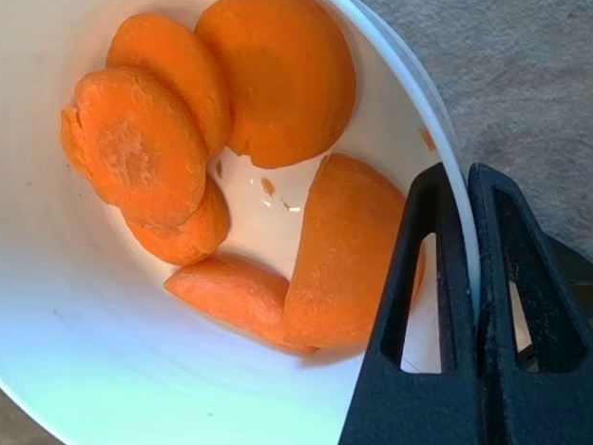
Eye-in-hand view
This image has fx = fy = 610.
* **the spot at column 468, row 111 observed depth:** 29.0 inches
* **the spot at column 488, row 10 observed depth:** 26.9 inches
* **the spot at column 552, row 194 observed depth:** 29.8 inches
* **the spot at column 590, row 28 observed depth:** 26.1 inches
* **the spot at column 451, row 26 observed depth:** 27.6 inches
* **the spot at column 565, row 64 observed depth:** 27.1 inches
